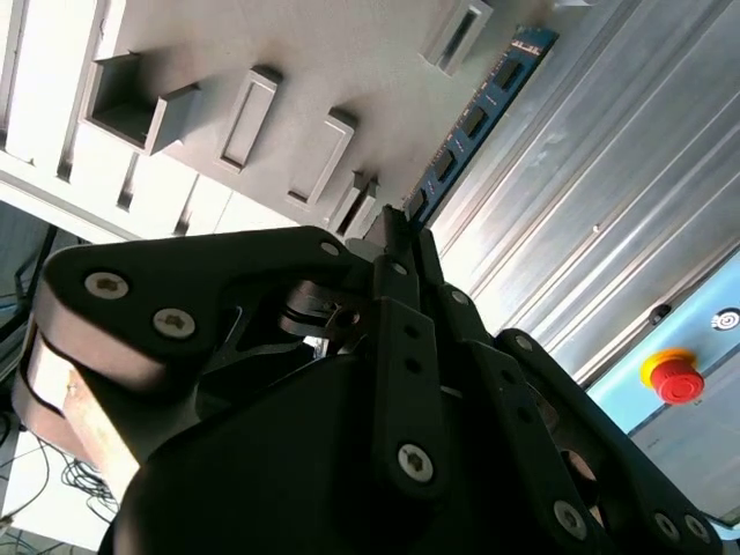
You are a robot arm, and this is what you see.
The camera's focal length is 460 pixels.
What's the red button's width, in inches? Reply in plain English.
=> The red button is roughly 1.1 inches across.
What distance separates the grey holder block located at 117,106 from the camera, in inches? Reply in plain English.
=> The photo places the grey holder block located at 117,106 at a depth of 9.8 inches.
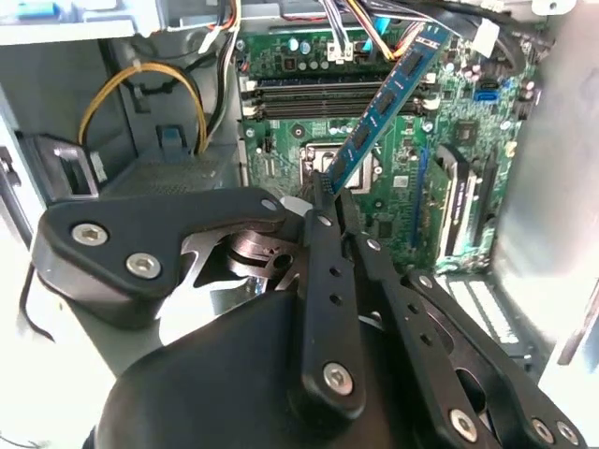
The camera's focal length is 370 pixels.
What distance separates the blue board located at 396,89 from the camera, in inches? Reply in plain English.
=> The photo places the blue board located at 396,89 at a depth of 5.9 inches.
